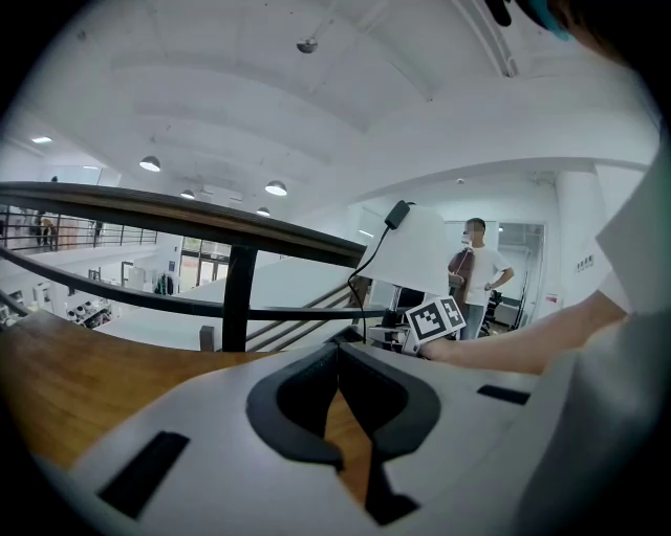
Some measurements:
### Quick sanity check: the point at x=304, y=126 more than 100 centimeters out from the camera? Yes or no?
Yes

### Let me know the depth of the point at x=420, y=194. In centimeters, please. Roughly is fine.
Approximately 298 centimeters

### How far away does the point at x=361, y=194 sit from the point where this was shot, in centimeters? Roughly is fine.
Approximately 243 centimeters

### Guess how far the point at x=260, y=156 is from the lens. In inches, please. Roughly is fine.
Approximately 132 inches

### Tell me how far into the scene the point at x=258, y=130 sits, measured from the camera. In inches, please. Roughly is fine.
Approximately 99 inches

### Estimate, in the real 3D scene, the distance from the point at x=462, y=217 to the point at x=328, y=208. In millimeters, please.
Approximately 2862 millimeters

